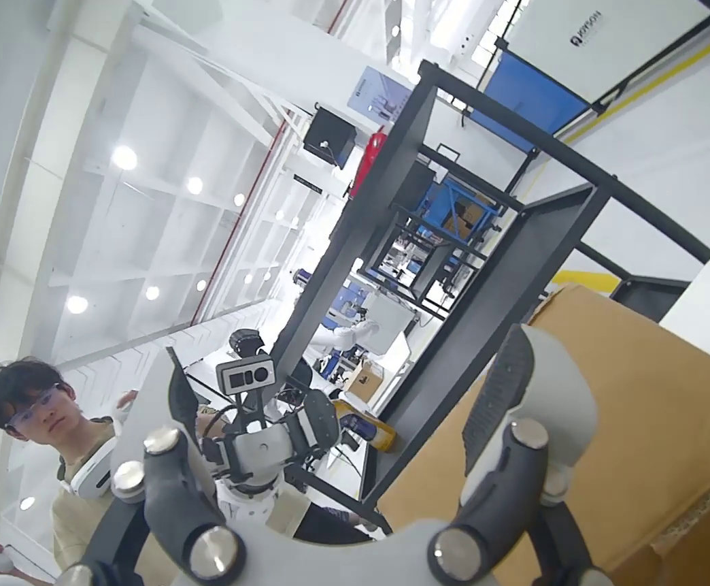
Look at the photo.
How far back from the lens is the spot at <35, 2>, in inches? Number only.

106.5

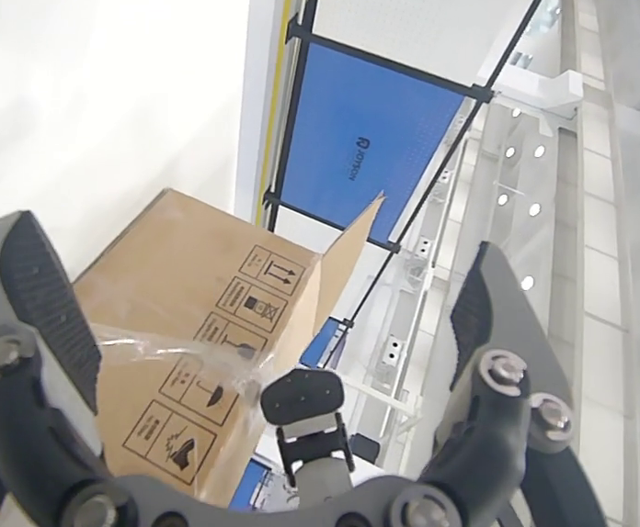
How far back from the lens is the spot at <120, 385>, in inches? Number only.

11.0

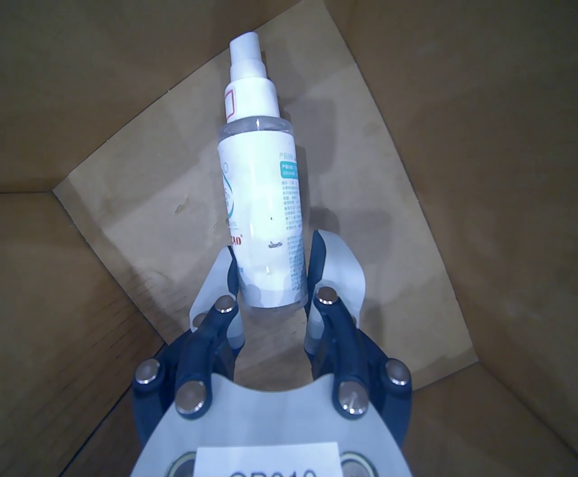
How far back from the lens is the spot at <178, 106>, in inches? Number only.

5.2

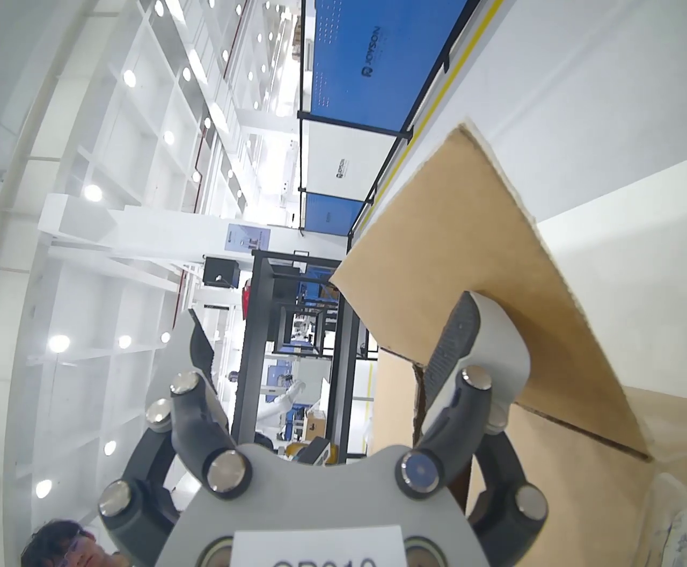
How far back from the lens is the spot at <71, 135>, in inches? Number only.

110.9

